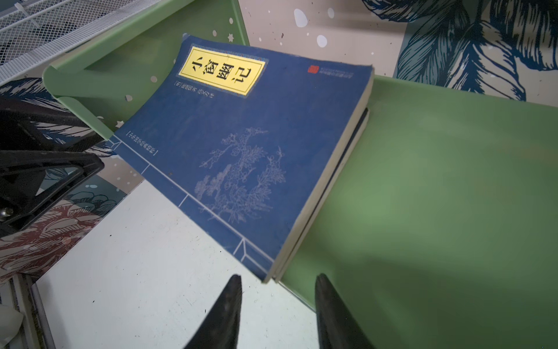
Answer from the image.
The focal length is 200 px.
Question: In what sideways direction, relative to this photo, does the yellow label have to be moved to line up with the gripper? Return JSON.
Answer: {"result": "right"}

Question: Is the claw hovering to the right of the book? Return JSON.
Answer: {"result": true}

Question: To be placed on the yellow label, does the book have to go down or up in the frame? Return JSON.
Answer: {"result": "up"}

